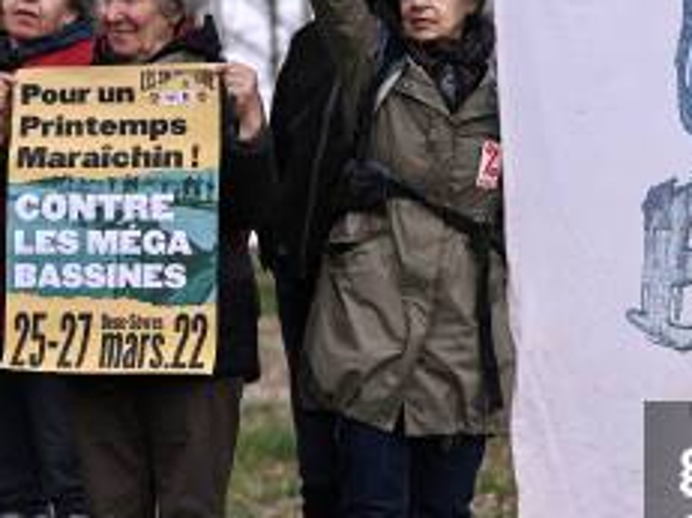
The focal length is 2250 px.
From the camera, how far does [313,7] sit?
5.71 metres

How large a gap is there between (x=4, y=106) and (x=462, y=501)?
1.59 meters

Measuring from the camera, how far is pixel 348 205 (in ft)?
19.0

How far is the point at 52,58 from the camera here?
601 centimetres

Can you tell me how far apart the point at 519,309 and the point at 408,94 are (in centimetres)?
64

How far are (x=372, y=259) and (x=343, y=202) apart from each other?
166mm

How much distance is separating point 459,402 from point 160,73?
3.72 feet

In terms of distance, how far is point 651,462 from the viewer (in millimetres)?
5777

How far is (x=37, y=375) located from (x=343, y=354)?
891mm

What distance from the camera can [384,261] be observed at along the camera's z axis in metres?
5.78

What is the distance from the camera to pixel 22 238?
5735 millimetres

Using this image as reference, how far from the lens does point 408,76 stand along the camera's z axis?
5.89 meters

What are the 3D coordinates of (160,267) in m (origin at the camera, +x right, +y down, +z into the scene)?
(-0.46, 0.02, 5.67)

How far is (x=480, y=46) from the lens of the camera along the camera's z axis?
6001 mm

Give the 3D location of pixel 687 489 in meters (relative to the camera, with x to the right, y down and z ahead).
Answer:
(0.88, 0.60, 5.78)

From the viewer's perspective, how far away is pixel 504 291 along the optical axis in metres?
5.95

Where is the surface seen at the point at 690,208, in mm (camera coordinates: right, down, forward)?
(894, -133, 5803)

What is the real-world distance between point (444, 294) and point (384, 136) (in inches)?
17.4
